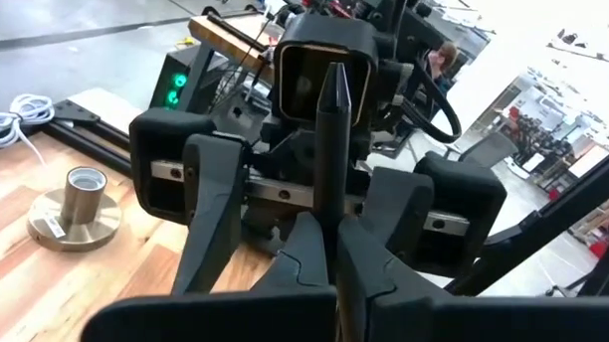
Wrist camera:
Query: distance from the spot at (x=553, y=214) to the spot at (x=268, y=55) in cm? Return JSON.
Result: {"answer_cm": 128.6}
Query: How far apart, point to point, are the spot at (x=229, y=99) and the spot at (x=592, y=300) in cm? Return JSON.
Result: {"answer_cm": 253.2}
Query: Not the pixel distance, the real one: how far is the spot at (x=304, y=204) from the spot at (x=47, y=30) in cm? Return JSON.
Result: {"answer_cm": 307.6}
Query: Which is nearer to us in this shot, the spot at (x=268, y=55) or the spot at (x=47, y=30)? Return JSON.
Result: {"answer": "spot at (x=268, y=55)"}
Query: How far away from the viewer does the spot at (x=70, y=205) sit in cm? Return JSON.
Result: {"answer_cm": 37.5}
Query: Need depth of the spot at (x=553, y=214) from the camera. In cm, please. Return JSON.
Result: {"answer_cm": 45.5}
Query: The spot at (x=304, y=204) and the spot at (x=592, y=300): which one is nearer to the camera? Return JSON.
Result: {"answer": "spot at (x=592, y=300)"}
